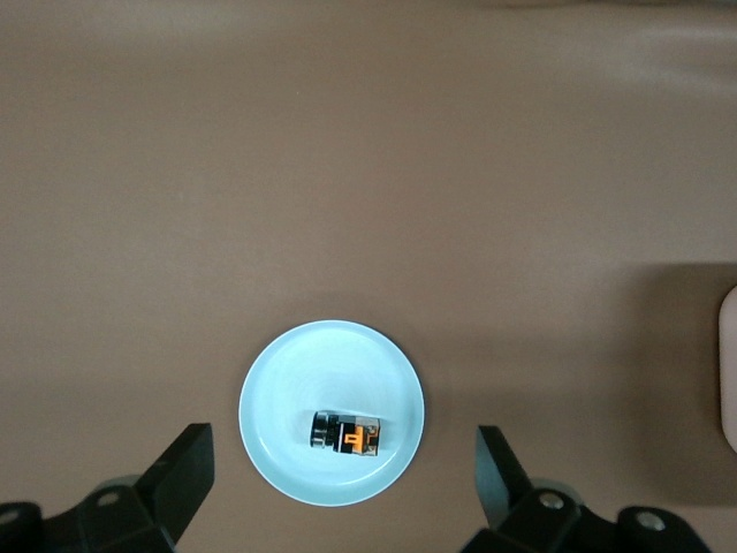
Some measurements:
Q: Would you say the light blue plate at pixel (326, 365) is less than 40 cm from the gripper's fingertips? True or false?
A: true
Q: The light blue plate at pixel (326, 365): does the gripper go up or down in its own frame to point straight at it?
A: down
